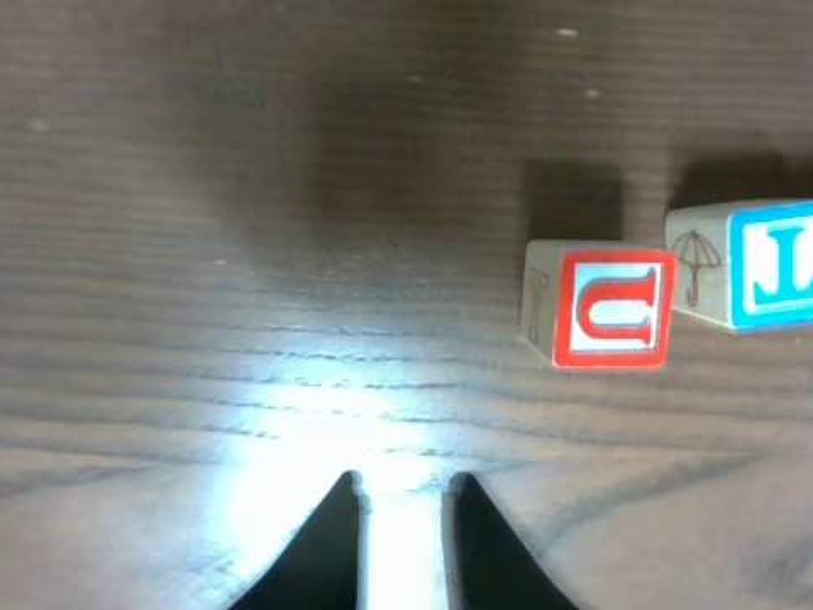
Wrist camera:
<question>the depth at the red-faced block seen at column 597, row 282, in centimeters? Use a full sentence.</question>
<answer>From the lens, the red-faced block seen at column 597, row 282 is about 13.3cm away.</answer>
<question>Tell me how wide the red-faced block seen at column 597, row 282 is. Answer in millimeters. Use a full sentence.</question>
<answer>To grasp the red-faced block seen at column 597, row 282, the gripper must open about 38mm.</answer>
